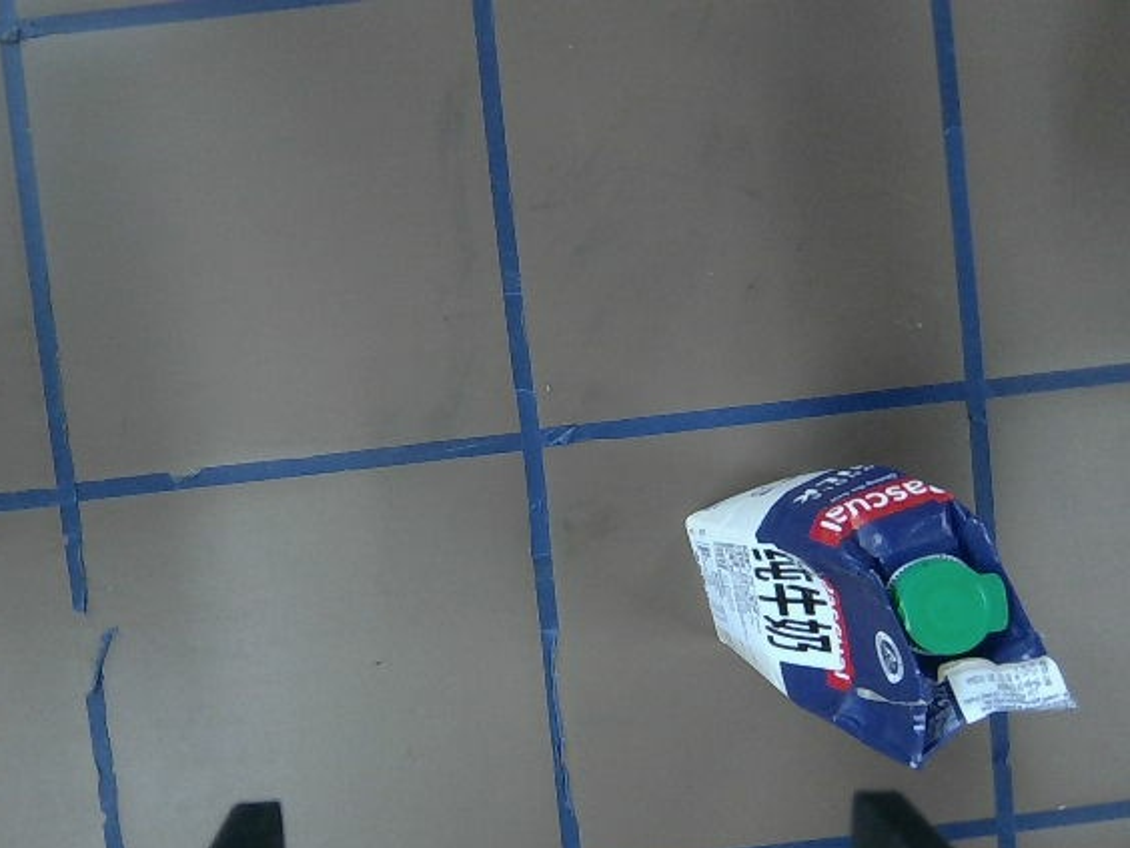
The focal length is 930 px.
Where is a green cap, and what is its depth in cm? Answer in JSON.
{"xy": [954, 606], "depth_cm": 30.2}
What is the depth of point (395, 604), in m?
0.487
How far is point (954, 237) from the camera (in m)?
0.478
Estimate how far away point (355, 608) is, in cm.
48.7
